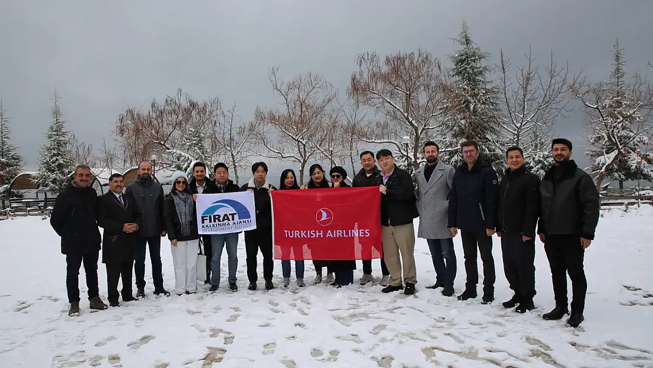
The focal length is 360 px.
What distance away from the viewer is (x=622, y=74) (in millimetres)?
28406

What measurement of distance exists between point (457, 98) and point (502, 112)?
271 centimetres

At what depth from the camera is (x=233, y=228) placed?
6242mm

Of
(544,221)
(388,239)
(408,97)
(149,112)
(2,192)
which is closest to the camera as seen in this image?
(544,221)

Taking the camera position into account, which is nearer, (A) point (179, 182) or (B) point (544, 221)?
(B) point (544, 221)

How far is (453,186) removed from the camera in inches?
216

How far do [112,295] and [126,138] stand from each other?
22372 millimetres

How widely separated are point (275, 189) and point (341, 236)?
4.70ft

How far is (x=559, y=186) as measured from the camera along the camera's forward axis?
4324mm

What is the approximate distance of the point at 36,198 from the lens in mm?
41562

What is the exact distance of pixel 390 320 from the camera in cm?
456

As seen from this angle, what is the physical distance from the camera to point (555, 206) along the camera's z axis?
429cm

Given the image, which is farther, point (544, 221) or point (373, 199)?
point (373, 199)

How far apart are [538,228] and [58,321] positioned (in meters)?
6.50

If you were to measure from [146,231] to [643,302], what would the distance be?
733 cm

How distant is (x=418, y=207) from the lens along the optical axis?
600 cm

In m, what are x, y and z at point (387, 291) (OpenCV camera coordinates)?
(0.97, 1.72, 5.82)

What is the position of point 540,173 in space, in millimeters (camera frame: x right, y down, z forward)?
(17623, -824, 29984)

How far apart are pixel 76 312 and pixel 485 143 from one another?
23.6 m

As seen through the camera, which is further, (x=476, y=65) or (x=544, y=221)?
(x=476, y=65)

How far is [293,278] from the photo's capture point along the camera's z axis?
7.16 metres

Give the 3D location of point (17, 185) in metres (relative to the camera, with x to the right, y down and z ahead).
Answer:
(-35.03, 0.20, 41.31)

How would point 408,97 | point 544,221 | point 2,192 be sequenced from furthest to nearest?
point 2,192 → point 408,97 → point 544,221
